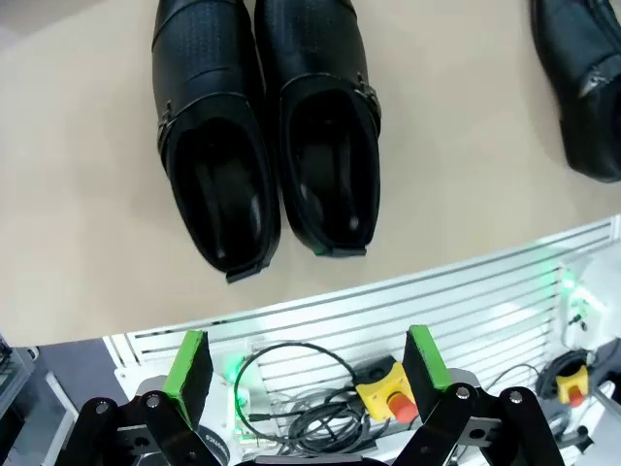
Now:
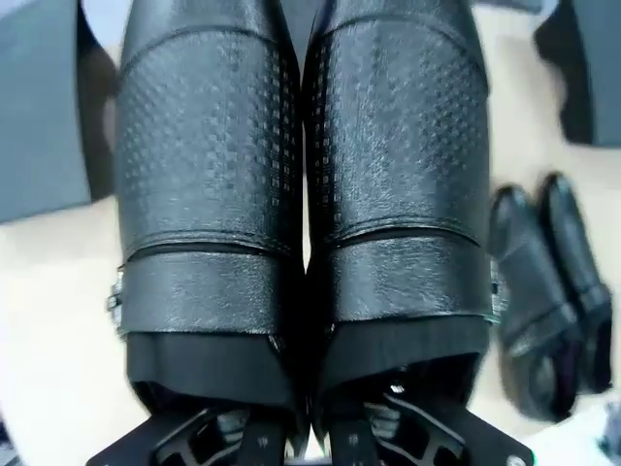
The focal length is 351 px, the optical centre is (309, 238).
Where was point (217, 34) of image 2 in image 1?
out of view
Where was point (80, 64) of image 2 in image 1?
out of view
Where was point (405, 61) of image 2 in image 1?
out of view
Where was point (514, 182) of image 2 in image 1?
out of view
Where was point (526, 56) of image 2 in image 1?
out of view
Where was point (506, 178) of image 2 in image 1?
out of view
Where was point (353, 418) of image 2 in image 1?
on the gripper
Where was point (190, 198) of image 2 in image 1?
out of view
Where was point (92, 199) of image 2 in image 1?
out of view
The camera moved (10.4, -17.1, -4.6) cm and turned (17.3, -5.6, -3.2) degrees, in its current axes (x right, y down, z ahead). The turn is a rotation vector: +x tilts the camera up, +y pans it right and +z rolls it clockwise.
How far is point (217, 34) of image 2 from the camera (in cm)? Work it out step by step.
Match in image 1: out of view, so can't triangulate
Estimated depth: about 10.3 cm
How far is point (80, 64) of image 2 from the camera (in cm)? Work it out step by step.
Match in image 1: out of view, so can't triangulate
Estimated depth: about 26.1 cm
